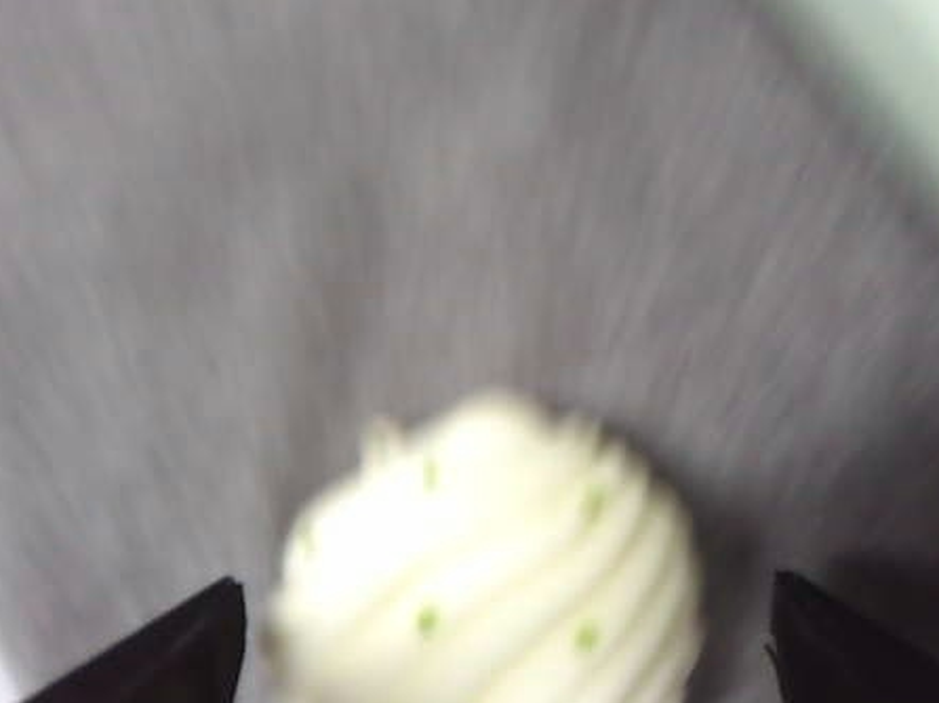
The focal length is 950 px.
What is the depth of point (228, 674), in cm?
11.5
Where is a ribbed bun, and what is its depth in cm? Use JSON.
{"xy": [487, 615], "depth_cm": 11.4}
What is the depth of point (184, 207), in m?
0.147
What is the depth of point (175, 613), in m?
0.110
